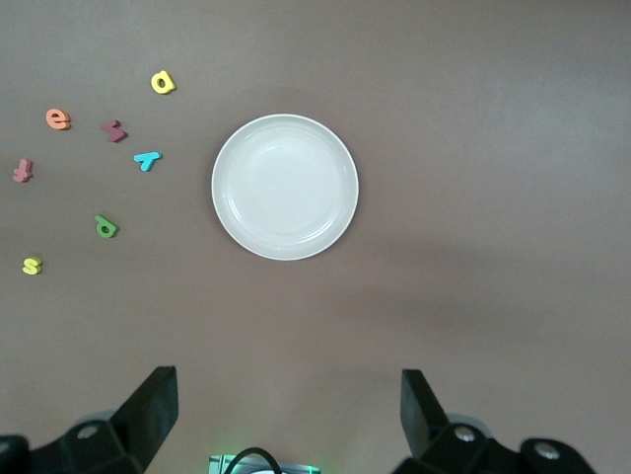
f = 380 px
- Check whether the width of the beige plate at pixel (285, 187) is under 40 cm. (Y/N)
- Y
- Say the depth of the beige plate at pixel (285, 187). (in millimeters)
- 536 mm
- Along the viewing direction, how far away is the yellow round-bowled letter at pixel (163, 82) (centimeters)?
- 50.1 cm
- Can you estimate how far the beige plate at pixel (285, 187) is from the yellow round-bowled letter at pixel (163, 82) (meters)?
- 0.211 m
